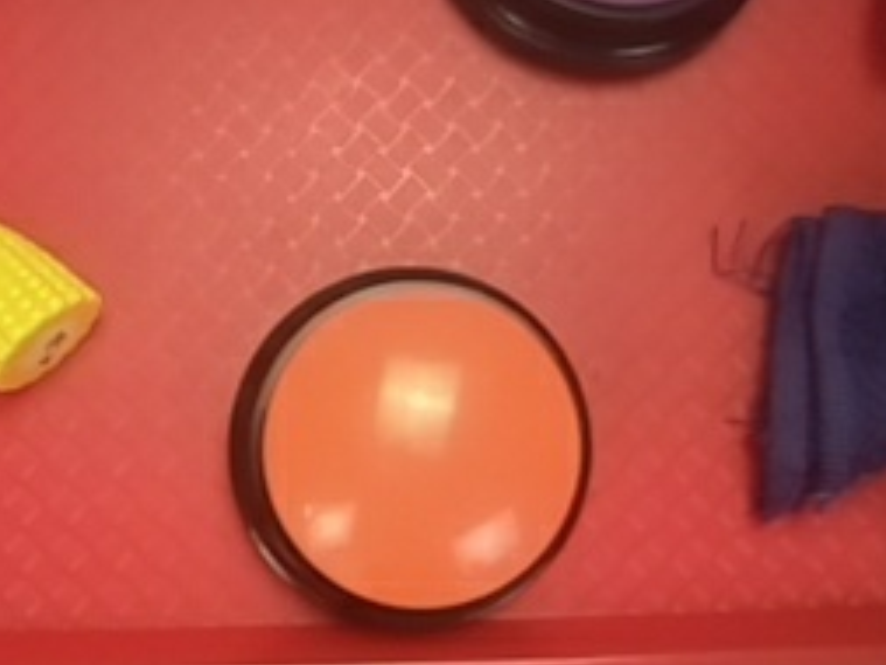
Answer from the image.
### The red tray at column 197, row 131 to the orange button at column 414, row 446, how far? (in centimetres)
The distance from the red tray at column 197, row 131 to the orange button at column 414, row 446 is 10.3 centimetres.

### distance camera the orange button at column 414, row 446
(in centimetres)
Measured from the camera, the orange button at column 414, row 446 is 25.4 centimetres away.

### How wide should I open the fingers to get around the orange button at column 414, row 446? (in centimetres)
Measured across, the orange button at column 414, row 446 comes to 8.1 centimetres.

